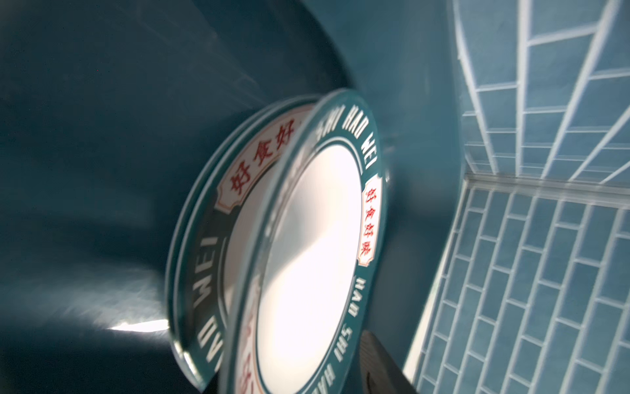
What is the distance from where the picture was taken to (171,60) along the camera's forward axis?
0.279 ft

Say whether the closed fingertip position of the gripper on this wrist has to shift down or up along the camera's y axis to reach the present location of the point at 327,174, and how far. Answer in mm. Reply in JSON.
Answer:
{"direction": "up", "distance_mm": 67}

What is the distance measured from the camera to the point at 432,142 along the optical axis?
0.170 m

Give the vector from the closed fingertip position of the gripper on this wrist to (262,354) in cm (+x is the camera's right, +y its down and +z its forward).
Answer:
(-2.3, 1.7, 1.2)

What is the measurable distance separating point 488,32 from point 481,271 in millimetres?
585

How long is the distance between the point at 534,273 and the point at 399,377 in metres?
0.668

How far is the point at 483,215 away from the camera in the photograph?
57.7cm

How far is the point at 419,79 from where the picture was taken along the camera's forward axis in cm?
13.2

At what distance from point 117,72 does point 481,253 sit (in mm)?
735

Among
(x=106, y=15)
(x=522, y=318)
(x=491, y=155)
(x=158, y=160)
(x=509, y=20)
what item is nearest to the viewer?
(x=106, y=15)

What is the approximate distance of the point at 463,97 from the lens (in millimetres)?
269

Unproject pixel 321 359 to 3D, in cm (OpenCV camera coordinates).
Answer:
(0.9, 10.1, 15.6)

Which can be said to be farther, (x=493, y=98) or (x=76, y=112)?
(x=493, y=98)

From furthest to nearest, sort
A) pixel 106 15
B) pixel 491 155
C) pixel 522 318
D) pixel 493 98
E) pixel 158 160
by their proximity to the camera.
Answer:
pixel 522 318 → pixel 491 155 → pixel 493 98 → pixel 158 160 → pixel 106 15

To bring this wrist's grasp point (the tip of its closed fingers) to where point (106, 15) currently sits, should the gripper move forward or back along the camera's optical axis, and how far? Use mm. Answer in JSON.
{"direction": "back", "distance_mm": 25}

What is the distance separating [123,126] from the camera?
0.265 ft

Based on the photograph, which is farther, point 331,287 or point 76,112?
point 331,287

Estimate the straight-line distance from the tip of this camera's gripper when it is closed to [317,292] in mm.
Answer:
58

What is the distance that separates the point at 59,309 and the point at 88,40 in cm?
8.8

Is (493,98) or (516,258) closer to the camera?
(493,98)

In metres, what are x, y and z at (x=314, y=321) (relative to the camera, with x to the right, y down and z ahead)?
(0.003, 0.074, 0.152)

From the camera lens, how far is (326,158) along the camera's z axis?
116 millimetres

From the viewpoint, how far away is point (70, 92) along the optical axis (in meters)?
0.069

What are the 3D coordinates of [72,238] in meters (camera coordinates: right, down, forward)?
(-0.085, 0.010, 0.078)

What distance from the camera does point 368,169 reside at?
0.159 m

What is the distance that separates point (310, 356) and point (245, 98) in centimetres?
15.2

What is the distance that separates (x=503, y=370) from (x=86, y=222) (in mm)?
802
